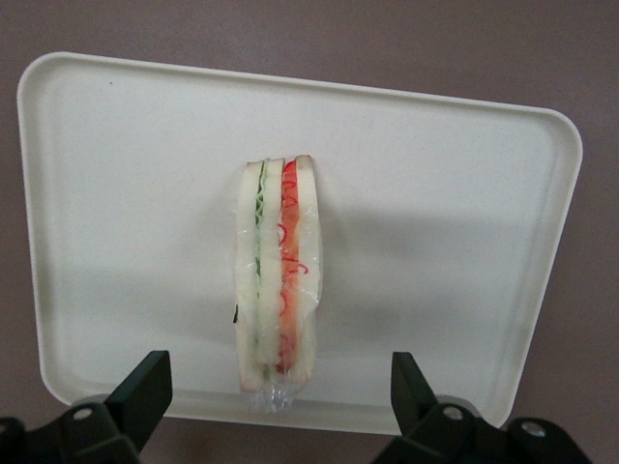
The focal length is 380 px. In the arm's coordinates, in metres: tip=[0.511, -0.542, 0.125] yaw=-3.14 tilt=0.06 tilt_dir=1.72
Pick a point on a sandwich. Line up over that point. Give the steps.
Sandwich: at (278, 300)
Where the gripper would land: (288, 315)
Error right in the image ≈ -0.006 m
Error up in the image ≈ 0.009 m
Image right, in the arm's axes = (cos(yaw), sin(yaw)) = (cos(-3.14), sin(-3.14)) = (-1.000, -0.002)
Image up, in the arm's axes = (-sin(yaw), cos(yaw)) = (0.002, -1.000)
Move = error right × image right + error up × image up = -0.006 × (-1.000, -0.002) + 0.009 × (0.002, -1.000) = (0.006, -0.009) m
Goal = tip + move = (0.511, -0.542) + (0.006, -0.009) = (0.517, -0.551) m
Distance to move = √(0.006² + (-0.009)²) = 0.011 m
Lined up already (within 0.02 m)? 0.011 < 0.02, so yes
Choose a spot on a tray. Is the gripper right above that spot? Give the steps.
Tray: at (125, 193)
Where the gripper would land: (288, 315)
Error right in the image ≈ -0.118 m
Error up in the image ≈ 0.060 m
Image right, in the arm's axes = (cos(yaw), sin(yaw)) = (cos(-3.14), sin(-3.14)) = (-1.000, -0.002)
Image up, in the arm's axes = (-sin(yaw), cos(yaw)) = (0.002, -1.000)
Move = error right × image right + error up × image up = -0.118 × (-1.000, -0.002) + 0.060 × (0.002, -1.000) = (0.118, -0.060) m
Goal = tip + move = (0.511, -0.542) + (0.118, -0.060) = (0.629, -0.602) m
Distance to move = √(0.118² + (-0.060)²) = 0.132 m
Lined up (within 0.02 m)? 0.132 ≥ 0.02, so no
